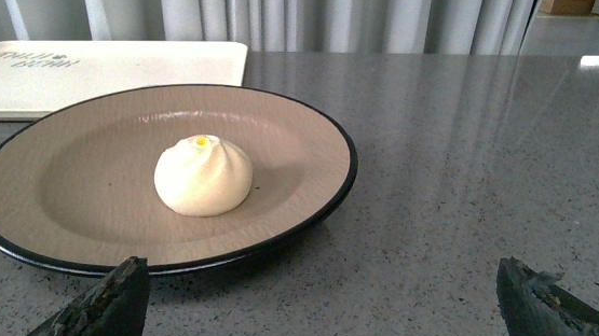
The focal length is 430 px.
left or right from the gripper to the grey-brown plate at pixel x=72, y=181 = left
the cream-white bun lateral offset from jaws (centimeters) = left by 5.1
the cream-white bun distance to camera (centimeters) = 23.8
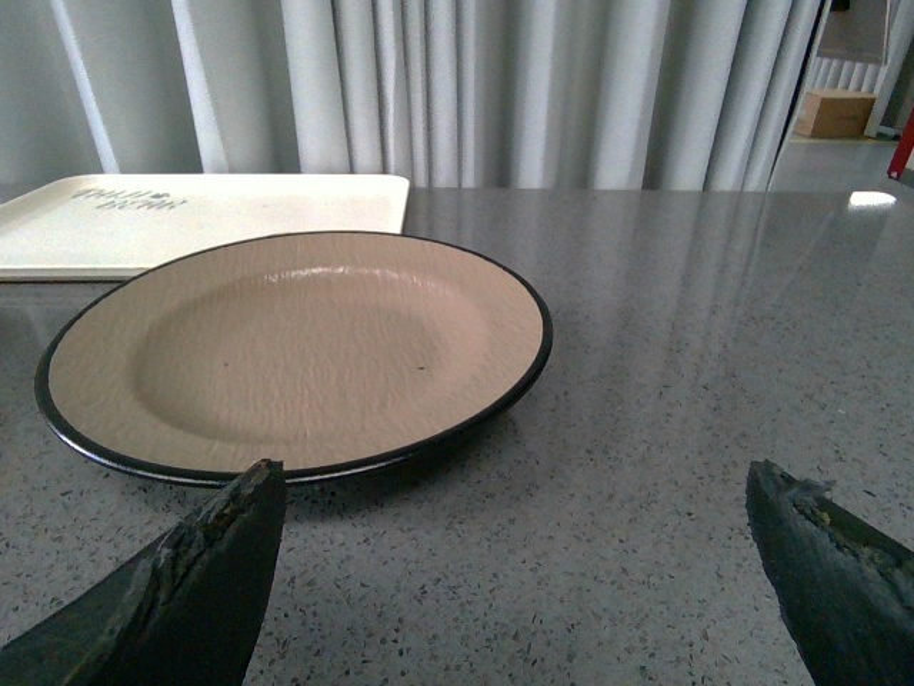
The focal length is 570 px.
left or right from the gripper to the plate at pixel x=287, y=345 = left
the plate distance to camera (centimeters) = 29.6
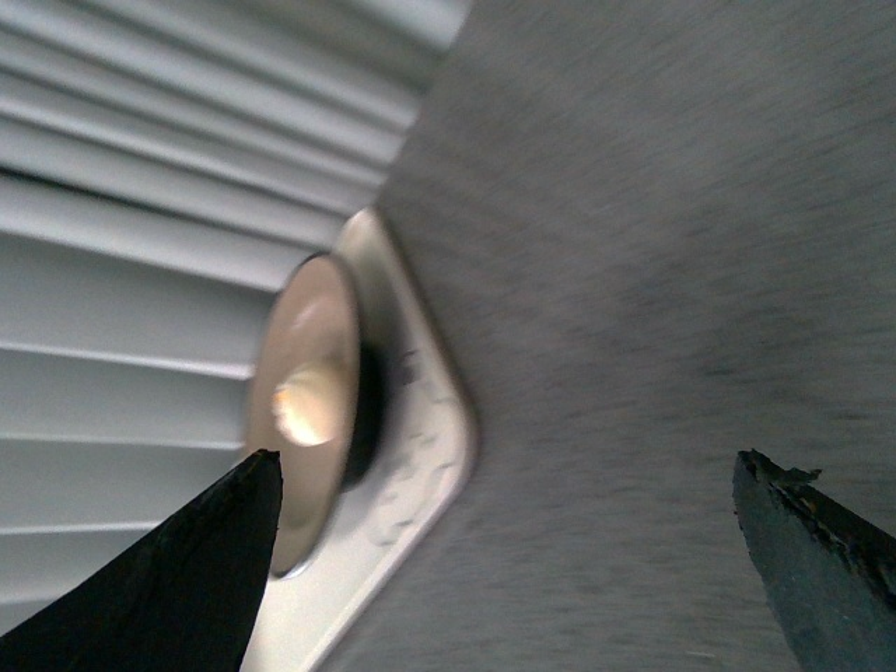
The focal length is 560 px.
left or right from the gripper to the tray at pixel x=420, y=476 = left
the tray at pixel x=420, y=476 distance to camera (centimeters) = 31.8
